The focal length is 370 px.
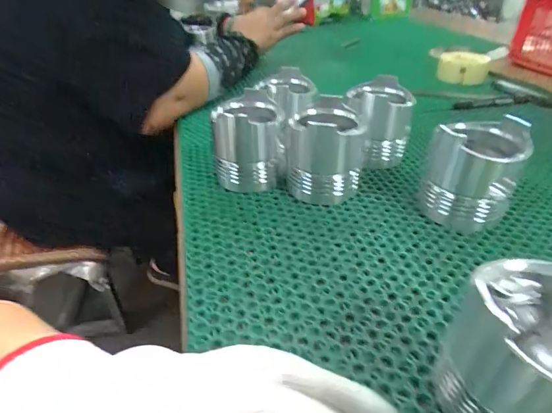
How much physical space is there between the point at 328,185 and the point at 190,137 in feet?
0.868

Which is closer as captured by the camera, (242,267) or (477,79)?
(242,267)

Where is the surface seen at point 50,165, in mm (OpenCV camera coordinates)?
(-448, -82, 727)

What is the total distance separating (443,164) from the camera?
0.362 metres

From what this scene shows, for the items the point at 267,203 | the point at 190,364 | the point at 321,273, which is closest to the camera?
the point at 190,364

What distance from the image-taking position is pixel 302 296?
12.02 inches

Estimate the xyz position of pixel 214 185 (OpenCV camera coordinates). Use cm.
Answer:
(-7.6, -2.6, 45.1)

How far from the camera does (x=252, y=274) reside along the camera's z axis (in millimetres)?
327

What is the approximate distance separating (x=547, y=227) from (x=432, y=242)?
129 mm

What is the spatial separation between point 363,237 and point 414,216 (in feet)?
0.219

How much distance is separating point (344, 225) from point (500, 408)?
0.211 m

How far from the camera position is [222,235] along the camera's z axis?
0.368 meters

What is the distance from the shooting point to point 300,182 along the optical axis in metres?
0.408

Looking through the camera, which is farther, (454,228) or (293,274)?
(454,228)

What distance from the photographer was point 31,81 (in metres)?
0.629

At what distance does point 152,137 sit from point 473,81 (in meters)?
0.638

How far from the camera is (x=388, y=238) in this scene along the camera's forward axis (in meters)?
0.361

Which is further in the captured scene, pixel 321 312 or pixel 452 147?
pixel 452 147

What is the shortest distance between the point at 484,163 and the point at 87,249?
80.8cm

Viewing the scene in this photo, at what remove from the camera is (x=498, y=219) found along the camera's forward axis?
0.372 metres

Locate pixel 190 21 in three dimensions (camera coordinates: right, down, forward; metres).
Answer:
(-0.200, -0.432, 0.854)

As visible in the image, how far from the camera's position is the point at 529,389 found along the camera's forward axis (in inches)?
7.30

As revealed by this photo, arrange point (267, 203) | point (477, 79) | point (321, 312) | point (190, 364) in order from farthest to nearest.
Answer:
point (477, 79) > point (267, 203) > point (321, 312) > point (190, 364)
